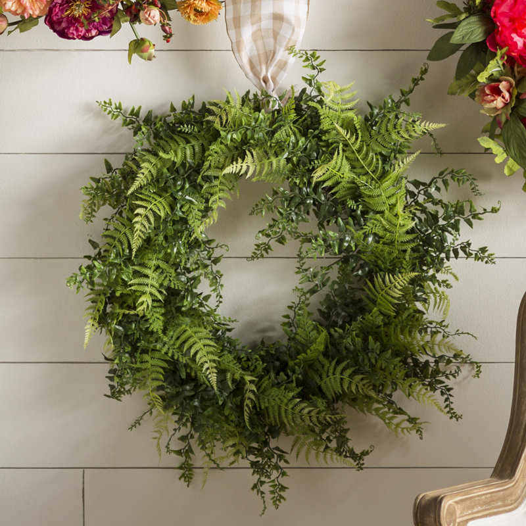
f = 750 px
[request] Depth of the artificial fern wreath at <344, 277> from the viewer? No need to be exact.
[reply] 102 centimeters
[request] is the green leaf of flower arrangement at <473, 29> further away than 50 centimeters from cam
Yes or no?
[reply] Yes
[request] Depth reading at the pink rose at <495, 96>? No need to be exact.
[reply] 94 centimeters
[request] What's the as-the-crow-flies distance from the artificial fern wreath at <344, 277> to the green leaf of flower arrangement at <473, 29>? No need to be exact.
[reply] 35 centimeters
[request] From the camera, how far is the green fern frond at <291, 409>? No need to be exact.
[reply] 98 centimeters
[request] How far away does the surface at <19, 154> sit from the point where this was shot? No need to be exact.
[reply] 106 centimeters
